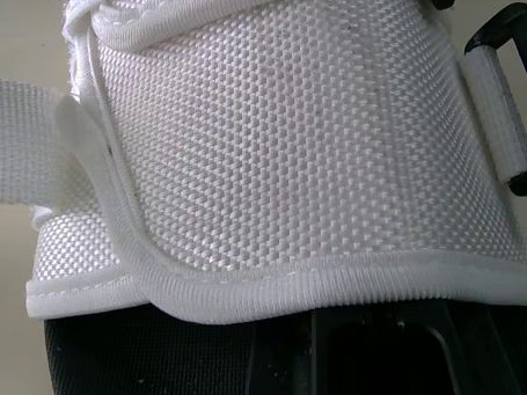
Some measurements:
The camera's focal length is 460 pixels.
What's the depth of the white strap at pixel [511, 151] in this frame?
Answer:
0.093 m
